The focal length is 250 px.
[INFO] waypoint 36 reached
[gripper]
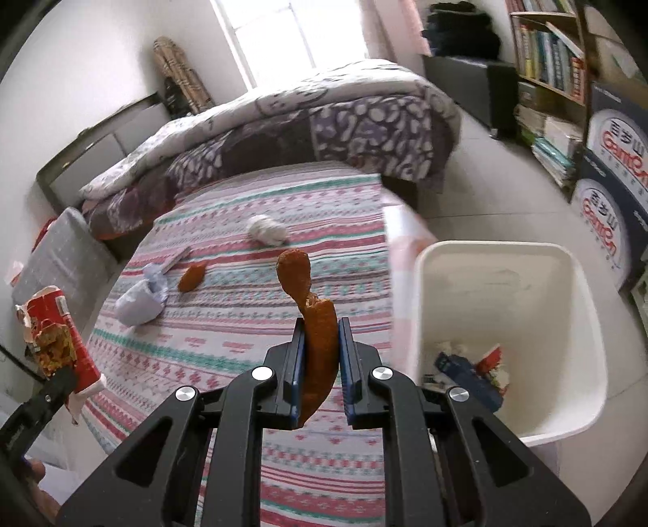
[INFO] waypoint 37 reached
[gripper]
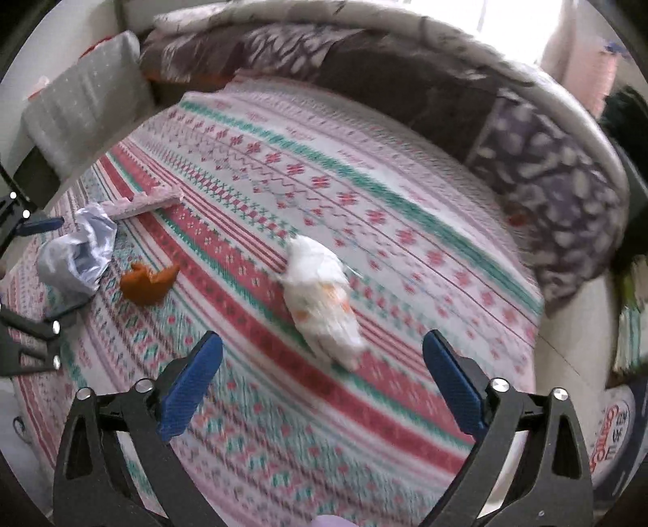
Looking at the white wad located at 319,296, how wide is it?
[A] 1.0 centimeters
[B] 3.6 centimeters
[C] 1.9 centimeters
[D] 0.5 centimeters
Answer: [B]
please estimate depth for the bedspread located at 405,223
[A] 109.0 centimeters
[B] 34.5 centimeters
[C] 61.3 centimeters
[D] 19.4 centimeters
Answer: [D]
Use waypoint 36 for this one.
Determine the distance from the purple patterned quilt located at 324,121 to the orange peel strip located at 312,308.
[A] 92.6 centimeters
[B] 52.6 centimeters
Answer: [B]
